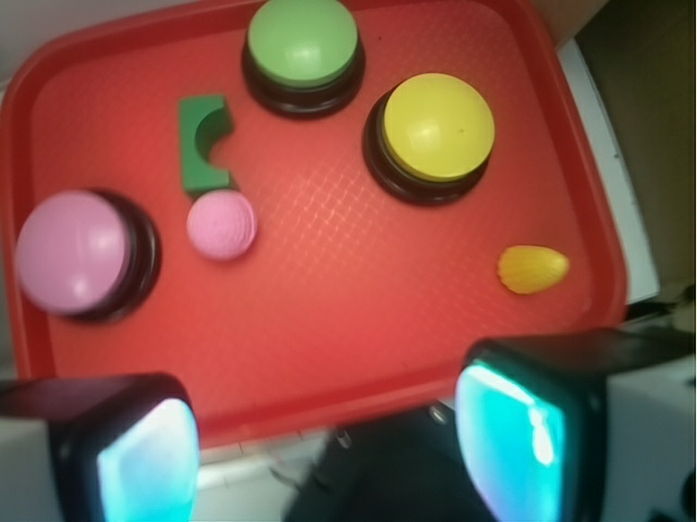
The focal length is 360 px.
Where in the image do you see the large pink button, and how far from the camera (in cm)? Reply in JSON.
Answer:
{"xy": [75, 252], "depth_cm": 20.3}

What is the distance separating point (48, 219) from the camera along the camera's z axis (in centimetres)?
20.4

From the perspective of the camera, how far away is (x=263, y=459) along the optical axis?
231 millimetres

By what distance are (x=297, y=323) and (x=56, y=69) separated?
264mm

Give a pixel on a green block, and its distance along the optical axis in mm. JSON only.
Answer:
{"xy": [204, 140], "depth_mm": 232}

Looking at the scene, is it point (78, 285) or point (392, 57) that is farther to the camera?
point (392, 57)

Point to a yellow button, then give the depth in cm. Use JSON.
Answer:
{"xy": [432, 136], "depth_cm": 21.7}

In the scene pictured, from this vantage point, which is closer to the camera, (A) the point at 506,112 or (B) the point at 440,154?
(B) the point at 440,154

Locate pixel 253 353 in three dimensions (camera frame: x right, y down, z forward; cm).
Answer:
(-5.1, 5.7, 23.3)

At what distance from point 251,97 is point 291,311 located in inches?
6.08

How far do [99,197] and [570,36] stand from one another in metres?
0.360

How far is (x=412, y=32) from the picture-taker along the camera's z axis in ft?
0.871

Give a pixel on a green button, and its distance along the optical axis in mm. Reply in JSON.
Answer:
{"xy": [302, 53], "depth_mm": 223}

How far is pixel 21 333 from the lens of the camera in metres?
0.216

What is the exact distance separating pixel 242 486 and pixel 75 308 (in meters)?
0.154

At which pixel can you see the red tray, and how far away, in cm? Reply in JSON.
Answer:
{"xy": [359, 314], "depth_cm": 23.9}

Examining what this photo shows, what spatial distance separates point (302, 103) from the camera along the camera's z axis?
241mm

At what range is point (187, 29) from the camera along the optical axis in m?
0.252

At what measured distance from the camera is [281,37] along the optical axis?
0.223m

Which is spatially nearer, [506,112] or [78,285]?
[78,285]

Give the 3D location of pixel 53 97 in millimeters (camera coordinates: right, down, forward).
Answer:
(-207, -126, 247)

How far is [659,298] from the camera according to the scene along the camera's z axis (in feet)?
0.863

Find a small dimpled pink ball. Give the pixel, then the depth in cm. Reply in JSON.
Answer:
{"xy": [222, 225], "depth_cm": 20.4}
